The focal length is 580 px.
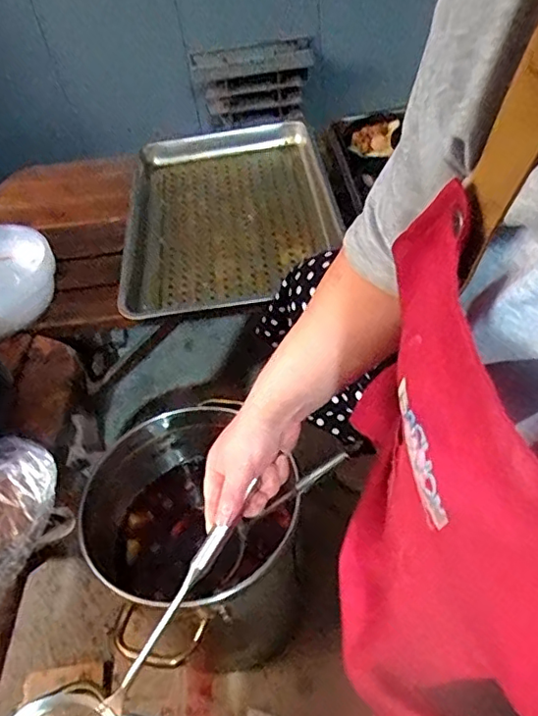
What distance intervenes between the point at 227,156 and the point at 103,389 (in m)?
0.64

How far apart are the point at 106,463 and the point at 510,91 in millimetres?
798

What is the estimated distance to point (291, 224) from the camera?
1181 mm

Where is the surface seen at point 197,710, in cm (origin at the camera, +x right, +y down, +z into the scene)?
(-11.7, 57.9, 94.5)

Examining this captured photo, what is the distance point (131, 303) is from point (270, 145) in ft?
1.92

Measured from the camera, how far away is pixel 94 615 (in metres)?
1.07

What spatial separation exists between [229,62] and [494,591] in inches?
66.71

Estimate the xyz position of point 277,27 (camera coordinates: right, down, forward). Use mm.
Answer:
(24, -947, 1652)

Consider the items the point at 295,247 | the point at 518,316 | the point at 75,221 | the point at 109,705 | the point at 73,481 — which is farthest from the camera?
the point at 75,221

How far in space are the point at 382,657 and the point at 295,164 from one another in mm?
1102

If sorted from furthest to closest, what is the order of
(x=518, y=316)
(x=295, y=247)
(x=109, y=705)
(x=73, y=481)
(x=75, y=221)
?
1. (x=75, y=221)
2. (x=295, y=247)
3. (x=73, y=481)
4. (x=109, y=705)
5. (x=518, y=316)

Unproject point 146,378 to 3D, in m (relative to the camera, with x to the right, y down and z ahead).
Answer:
(-0.315, 0.052, 1.483)

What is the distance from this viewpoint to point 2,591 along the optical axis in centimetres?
68.1

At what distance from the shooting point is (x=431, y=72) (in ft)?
0.96

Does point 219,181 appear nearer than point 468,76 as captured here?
No

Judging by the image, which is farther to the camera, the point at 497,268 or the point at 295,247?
the point at 295,247

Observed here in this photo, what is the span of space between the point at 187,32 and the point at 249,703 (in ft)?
5.87

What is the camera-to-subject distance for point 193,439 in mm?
1006

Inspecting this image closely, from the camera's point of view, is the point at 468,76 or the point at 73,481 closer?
the point at 468,76

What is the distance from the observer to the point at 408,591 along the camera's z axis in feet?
1.50

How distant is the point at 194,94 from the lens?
1971mm

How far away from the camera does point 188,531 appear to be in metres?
0.92

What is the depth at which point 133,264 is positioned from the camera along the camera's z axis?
107.6cm
